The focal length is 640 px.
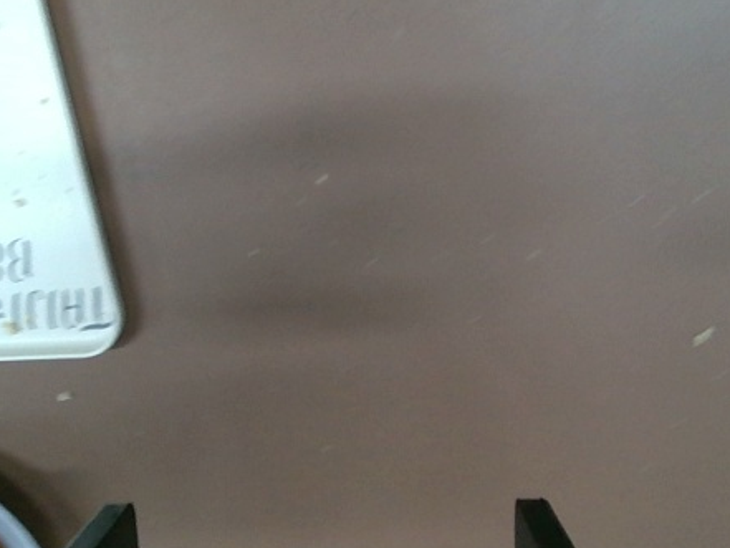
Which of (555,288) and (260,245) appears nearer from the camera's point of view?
(555,288)

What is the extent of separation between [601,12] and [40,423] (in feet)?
1.570

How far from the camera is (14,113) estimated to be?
0.408m

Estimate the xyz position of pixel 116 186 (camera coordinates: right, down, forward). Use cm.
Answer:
(-16.2, -5.7, 41.8)

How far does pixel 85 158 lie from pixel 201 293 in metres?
0.115

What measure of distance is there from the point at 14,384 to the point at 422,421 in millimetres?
310

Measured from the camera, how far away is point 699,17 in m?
0.329

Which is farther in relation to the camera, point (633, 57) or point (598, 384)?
point (598, 384)

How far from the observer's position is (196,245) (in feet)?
1.383

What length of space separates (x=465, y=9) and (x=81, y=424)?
39.9 centimetres

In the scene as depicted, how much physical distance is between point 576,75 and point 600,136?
3.6cm

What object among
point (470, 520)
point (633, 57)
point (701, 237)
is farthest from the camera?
point (470, 520)

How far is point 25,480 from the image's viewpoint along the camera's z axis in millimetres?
513

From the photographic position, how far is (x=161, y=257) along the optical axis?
0.429m

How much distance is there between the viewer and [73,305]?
445mm

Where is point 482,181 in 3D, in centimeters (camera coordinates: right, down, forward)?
(6.9, -5.4, 37.5)

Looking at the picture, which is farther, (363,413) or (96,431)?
(96,431)

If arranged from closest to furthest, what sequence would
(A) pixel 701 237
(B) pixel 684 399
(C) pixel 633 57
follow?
(C) pixel 633 57 < (A) pixel 701 237 < (B) pixel 684 399

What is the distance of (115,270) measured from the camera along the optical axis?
438 millimetres

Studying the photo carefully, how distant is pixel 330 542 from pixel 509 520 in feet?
0.441

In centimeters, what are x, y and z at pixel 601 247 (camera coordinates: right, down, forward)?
(13.9, -1.6, 37.5)

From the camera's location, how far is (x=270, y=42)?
37.2 centimetres

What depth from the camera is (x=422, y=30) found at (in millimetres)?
355
